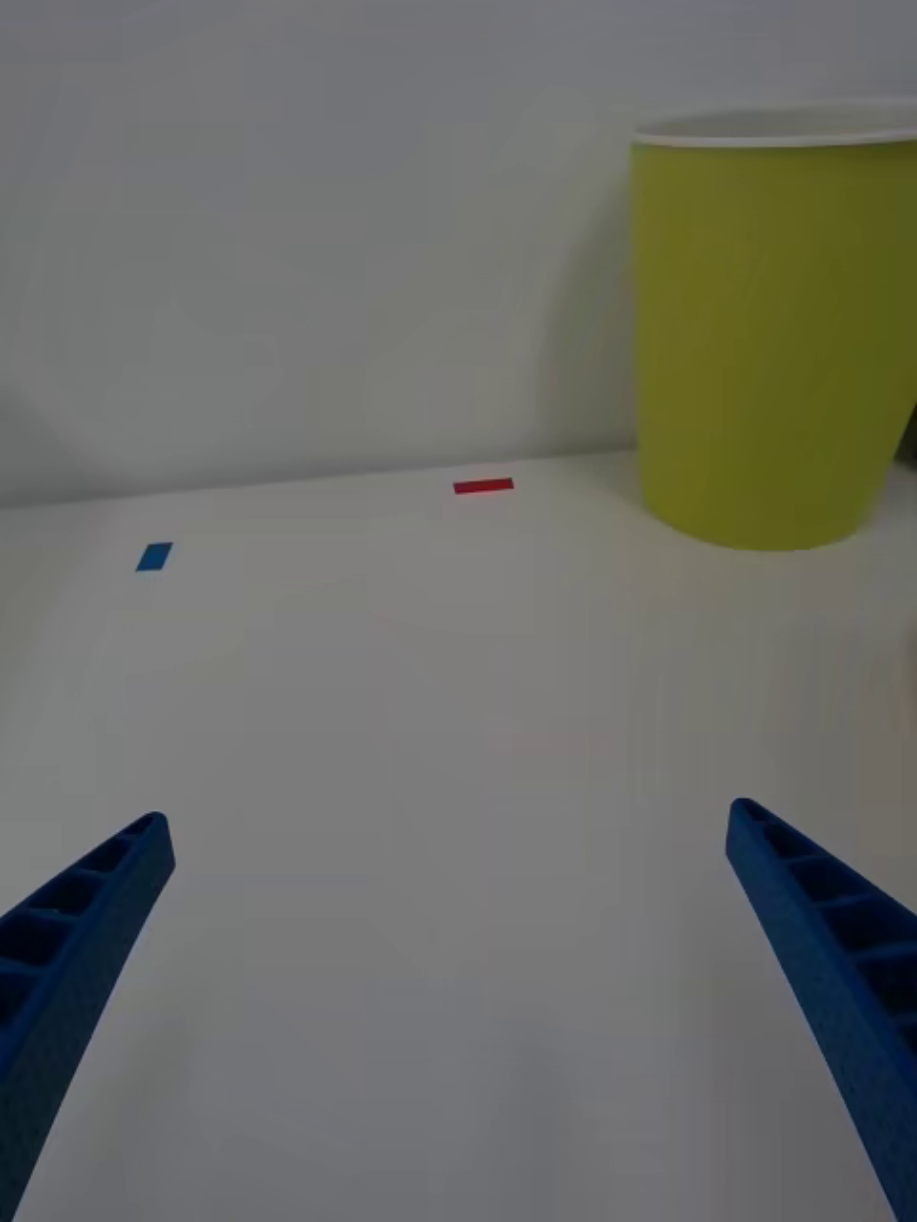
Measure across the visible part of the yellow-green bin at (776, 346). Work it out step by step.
Actual span ~ 28.2 cm
Opposite edges: (773, 111), (773, 548)
Span in the image = 548 - 111 = 437 px
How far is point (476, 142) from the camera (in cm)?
49.1
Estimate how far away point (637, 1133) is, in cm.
22.1
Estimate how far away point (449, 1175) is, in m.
0.216
